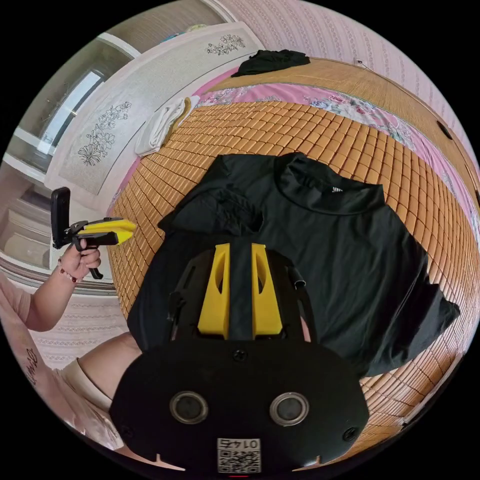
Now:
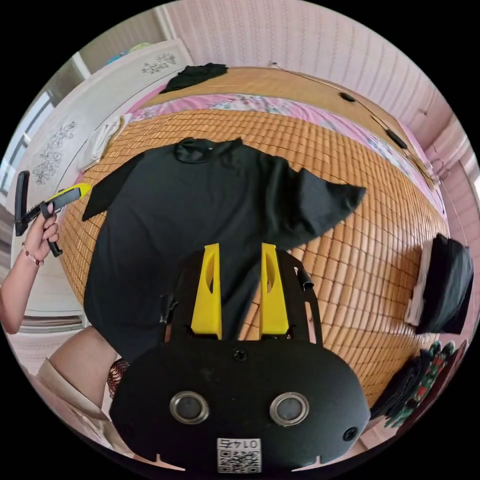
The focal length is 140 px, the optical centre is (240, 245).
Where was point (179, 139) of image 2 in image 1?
[277, 150]
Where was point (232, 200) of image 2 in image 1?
[355, 300]
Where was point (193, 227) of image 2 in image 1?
hidden
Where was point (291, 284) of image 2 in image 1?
on the gripper
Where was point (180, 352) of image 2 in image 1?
on the gripper
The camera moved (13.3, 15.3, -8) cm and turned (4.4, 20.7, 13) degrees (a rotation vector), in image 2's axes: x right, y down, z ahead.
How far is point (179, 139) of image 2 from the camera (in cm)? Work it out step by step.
Same point in image 1: (277, 150)
Lens distortion: too large to triangulate
Estimated depth ≈ 35.6 cm
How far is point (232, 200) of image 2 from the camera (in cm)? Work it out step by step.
Same point in image 1: (355, 300)
Lens distortion: too large to triangulate
Estimated depth ≈ 27.7 cm
